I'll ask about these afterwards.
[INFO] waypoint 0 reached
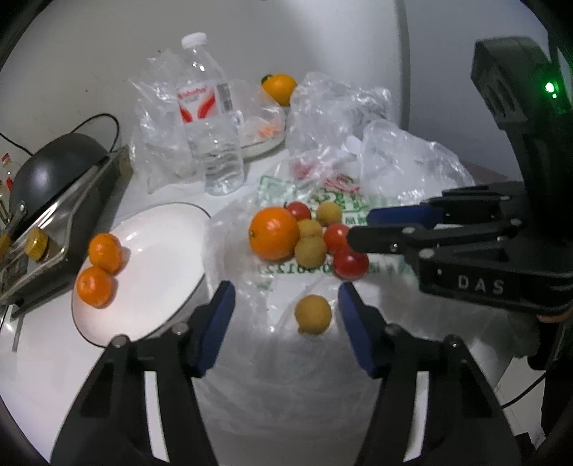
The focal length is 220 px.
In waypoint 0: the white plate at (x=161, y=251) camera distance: 207 mm
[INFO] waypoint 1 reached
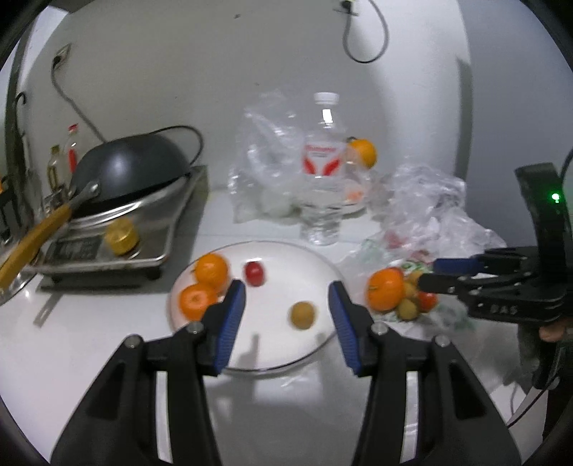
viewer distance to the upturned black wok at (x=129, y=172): 290 mm
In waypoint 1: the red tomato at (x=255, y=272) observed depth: 233 mm
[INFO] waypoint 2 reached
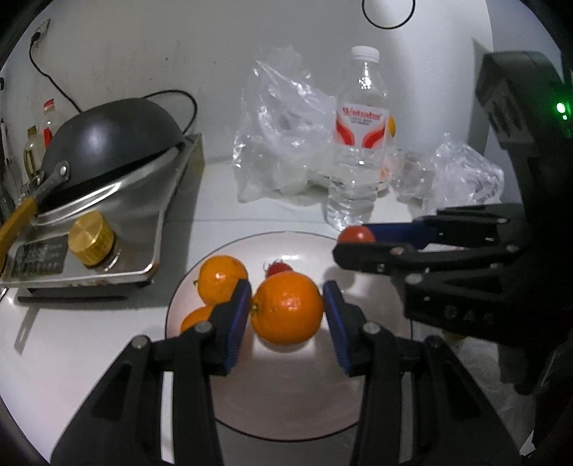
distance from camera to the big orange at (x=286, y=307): 104 mm
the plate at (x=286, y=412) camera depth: 99 mm
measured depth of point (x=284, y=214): 303 mm
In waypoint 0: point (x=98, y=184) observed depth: 277 mm
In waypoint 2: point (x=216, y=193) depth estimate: 360 mm
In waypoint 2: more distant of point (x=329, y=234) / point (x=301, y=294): point (x=329, y=234)
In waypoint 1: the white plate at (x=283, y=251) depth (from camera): 272 mm
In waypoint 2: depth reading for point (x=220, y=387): 109 mm
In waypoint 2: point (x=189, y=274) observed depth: 161 mm
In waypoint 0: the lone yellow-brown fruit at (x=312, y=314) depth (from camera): 127 mm
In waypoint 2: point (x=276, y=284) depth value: 112 mm
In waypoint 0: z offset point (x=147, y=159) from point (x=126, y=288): 131 mm
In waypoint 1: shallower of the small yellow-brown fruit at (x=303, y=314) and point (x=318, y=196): the small yellow-brown fruit at (x=303, y=314)
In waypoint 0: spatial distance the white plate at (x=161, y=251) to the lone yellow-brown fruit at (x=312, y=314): 171 mm
